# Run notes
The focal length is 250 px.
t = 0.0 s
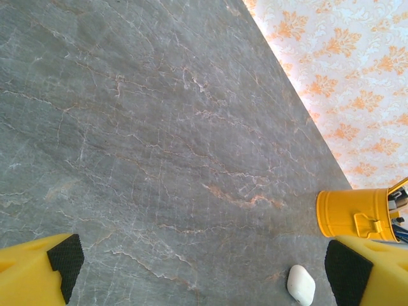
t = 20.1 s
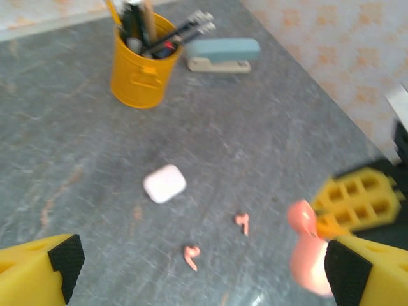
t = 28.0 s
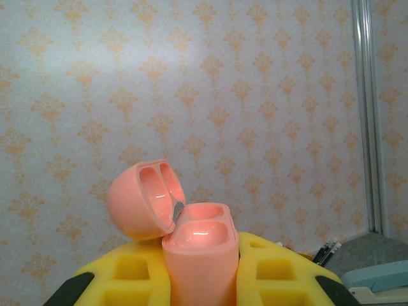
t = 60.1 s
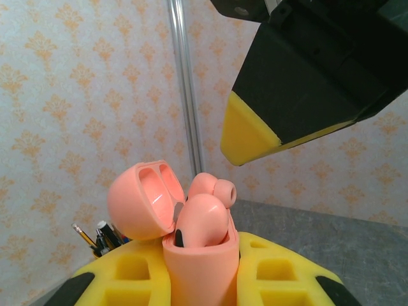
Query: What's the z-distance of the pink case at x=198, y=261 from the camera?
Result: roughly 0.06 meters
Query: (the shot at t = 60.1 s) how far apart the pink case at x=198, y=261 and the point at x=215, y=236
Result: roughly 0.01 meters
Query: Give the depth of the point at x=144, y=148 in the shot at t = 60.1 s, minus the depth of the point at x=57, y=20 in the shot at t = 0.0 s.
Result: 0.53 meters
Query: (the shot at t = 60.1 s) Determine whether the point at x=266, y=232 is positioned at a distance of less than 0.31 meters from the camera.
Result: no
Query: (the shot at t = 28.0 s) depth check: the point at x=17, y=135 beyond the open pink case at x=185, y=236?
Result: yes
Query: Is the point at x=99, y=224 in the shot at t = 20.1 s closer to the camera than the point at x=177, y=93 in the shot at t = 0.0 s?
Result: no
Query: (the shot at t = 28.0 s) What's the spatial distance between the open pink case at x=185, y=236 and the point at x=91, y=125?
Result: roughly 0.50 meters
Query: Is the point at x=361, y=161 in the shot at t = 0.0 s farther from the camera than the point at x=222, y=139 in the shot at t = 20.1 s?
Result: yes
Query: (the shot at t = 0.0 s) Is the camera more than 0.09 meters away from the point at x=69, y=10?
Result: yes
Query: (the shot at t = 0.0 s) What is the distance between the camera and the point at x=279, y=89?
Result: roughly 0.46 meters
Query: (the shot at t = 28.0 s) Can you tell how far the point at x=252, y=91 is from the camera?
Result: roughly 0.64 meters
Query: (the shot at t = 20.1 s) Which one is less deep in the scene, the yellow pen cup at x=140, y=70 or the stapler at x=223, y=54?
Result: the yellow pen cup
